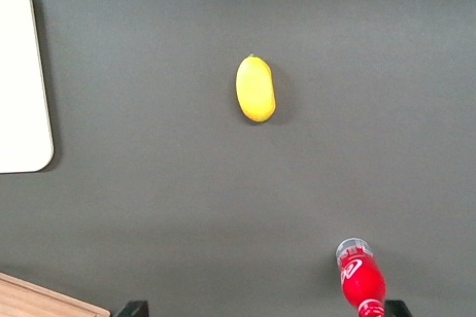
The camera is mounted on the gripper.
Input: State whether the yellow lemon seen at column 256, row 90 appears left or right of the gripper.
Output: left
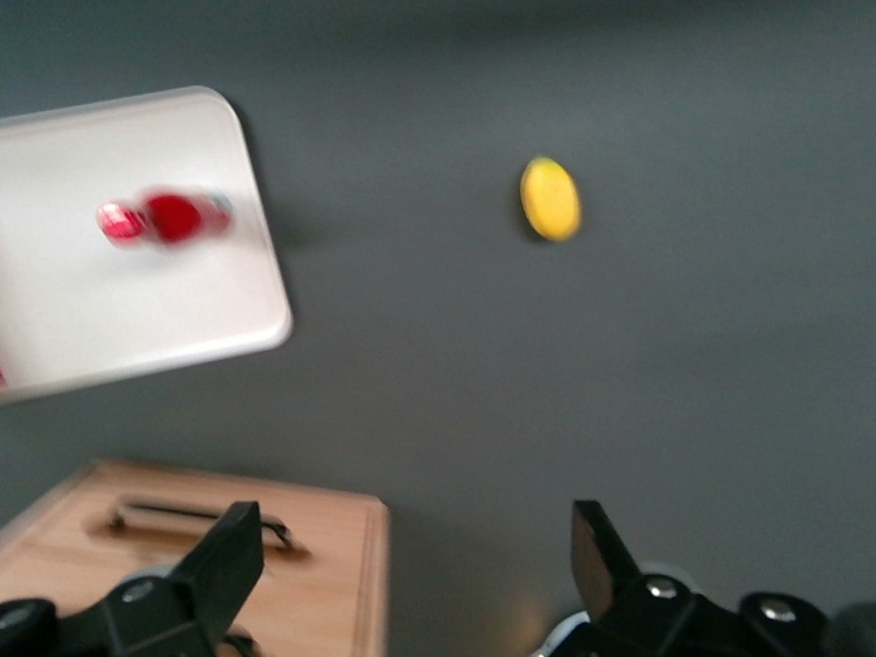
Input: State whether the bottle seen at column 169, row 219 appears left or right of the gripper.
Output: left
